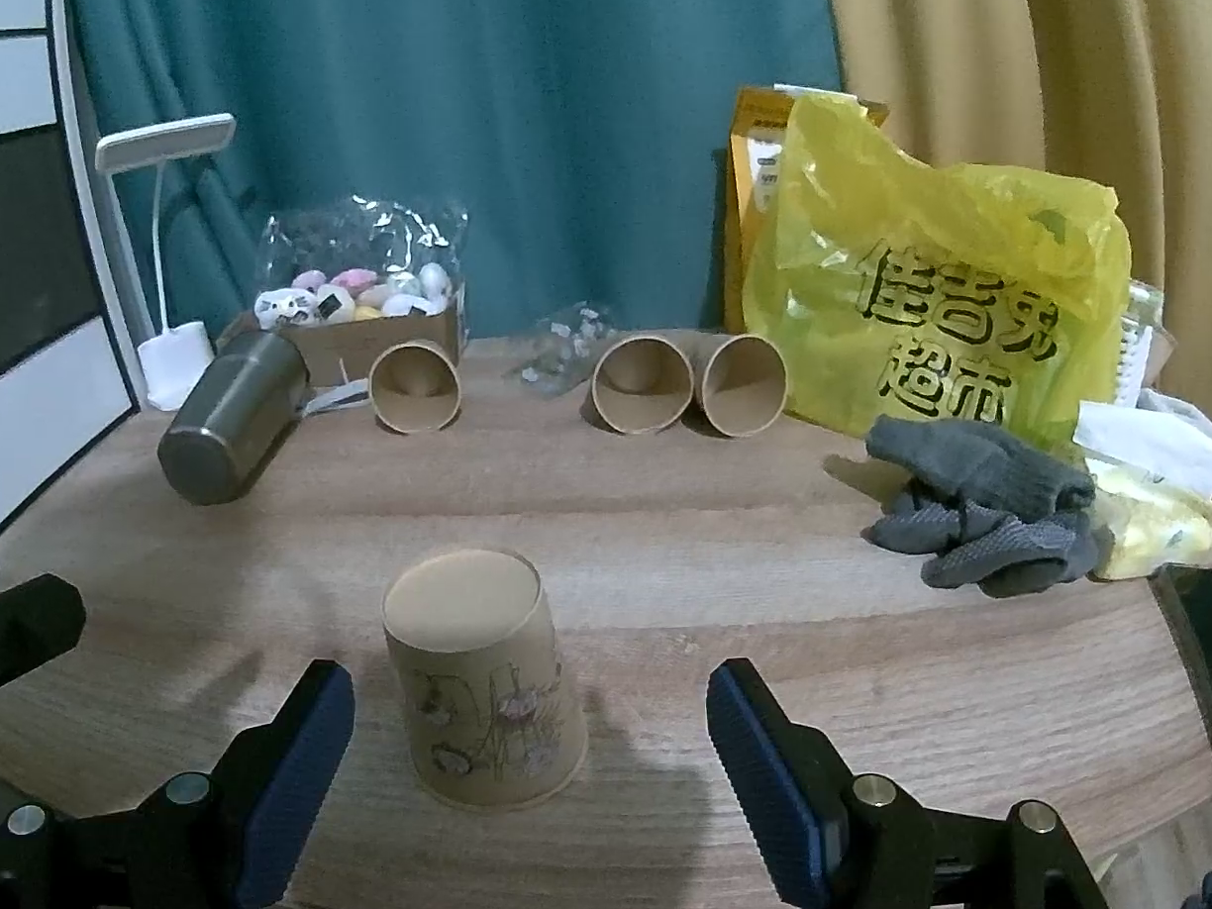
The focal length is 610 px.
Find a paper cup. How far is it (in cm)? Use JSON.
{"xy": [484, 678], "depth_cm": 17.6}
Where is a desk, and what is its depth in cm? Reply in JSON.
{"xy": [737, 550], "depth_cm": 31.7}
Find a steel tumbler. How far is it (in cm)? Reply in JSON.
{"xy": [233, 431], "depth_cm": 39.3}
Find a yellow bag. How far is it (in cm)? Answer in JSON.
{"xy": [935, 302], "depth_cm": 34.5}
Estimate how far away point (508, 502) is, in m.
0.378
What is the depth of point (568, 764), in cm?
21.3
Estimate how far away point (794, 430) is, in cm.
41.8
